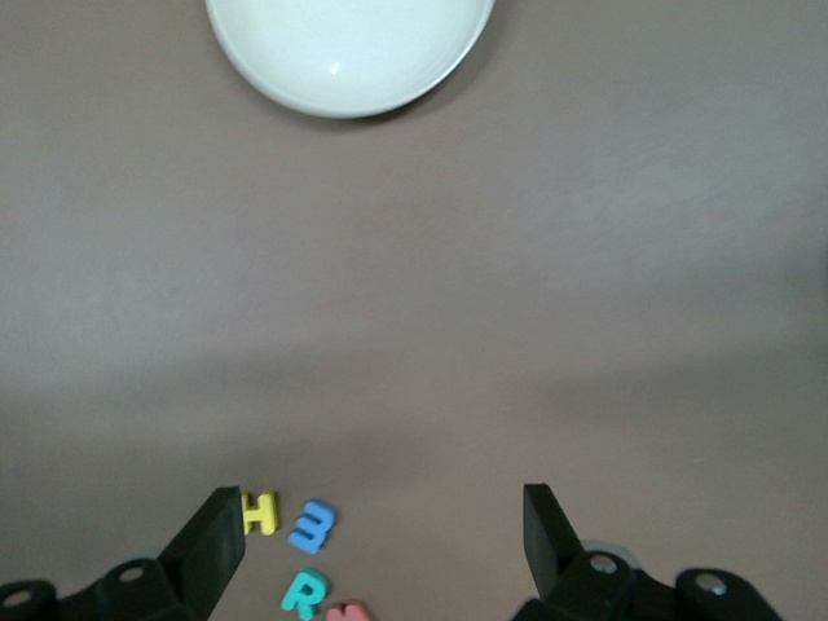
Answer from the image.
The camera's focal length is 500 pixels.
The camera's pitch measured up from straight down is 5°.
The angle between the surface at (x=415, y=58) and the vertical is 72°.
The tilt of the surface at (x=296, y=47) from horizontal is 10°.
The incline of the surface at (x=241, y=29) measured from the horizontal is 33°.
